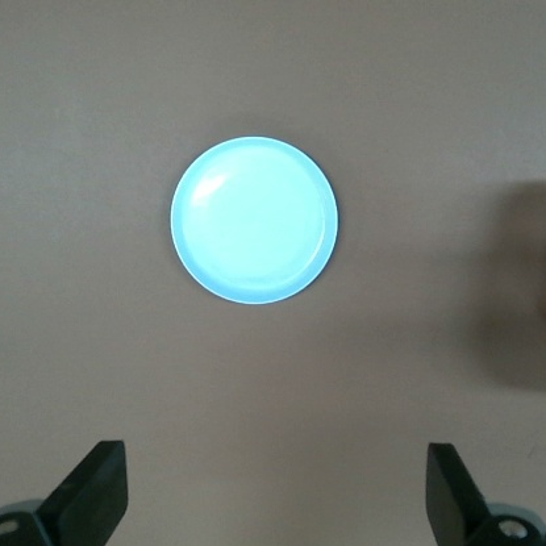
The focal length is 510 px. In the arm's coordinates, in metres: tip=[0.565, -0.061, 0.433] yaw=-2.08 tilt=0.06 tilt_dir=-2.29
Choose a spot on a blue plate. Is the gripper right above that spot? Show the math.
Blue plate: at (255, 220)
Spot straight below the gripper: (276, 296)
Error right in the picture ≈ -0.021 m
Error up in the picture ≈ 0.087 m
Picture right, in the arm's axes = (cos(yaw), sin(yaw)) = (cos(-2.08), sin(-2.08)) = (-0.487, -0.873)
Picture up, in the arm's axes = (-sin(yaw), cos(yaw)) = (0.873, -0.487)
Move = error right · picture right + error up · picture up = -0.021 · (-0.487, -0.873) + 0.087 · (0.873, -0.487) = (0.086, -0.024) m
Target = tip + move = (0.565, -0.061) + (0.086, -0.024) = (0.651, -0.085) m
Length of the move = √(0.086² + (-0.024)²) = 0.089 m
Lined up (within 0.02 m)? 0.089 ≥ 0.02, so no
